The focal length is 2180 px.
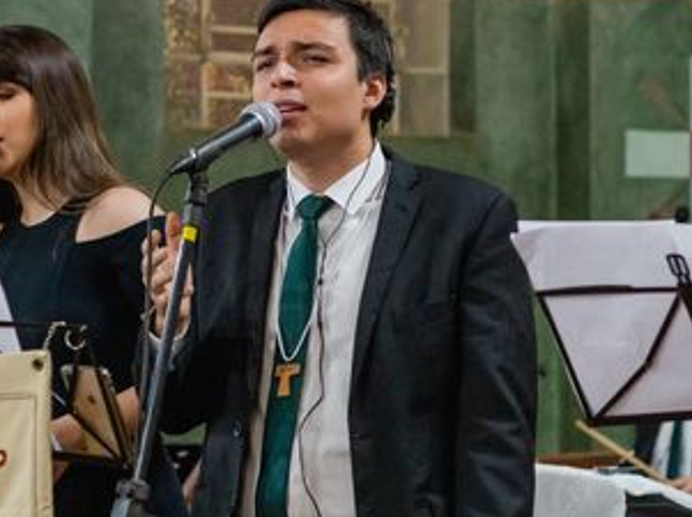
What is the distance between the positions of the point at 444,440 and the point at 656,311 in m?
0.53

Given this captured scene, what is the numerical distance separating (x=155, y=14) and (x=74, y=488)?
13.3 ft

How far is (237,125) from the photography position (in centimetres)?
326

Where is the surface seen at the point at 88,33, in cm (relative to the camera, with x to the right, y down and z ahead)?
(-88, -77, 754)

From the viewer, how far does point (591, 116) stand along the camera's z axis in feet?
28.0

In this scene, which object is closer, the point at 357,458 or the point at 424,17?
the point at 357,458

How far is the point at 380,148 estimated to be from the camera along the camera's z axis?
3.54 m

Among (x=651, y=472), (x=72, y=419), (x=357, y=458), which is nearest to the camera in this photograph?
(x=357, y=458)

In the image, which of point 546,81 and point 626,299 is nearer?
point 626,299

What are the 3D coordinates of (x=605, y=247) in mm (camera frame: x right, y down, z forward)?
(430, -19, 3603)

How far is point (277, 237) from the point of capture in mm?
3488

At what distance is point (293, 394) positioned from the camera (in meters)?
3.37

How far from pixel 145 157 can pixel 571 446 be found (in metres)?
2.02

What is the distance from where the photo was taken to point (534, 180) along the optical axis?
343 inches

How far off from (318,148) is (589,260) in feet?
1.67

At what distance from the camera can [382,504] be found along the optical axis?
3.26 m

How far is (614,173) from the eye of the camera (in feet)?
28.1

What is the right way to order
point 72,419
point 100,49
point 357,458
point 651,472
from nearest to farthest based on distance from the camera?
point 357,458, point 72,419, point 651,472, point 100,49

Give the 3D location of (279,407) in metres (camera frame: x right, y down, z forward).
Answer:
(-0.10, 0.23, 3.38)

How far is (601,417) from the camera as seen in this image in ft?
12.6

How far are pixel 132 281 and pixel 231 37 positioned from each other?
4.40 metres

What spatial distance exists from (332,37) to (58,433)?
100 centimetres

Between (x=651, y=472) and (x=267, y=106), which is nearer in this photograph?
(x=267, y=106)
